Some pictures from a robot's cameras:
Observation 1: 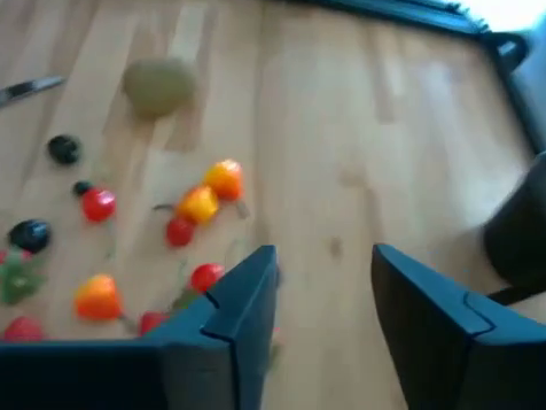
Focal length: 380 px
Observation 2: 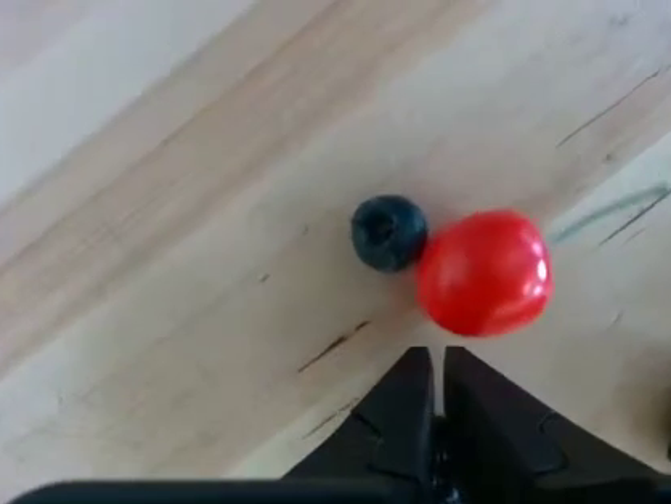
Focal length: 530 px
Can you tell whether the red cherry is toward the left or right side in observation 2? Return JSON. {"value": "right"}
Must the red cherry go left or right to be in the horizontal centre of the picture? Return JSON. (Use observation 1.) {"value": "right"}
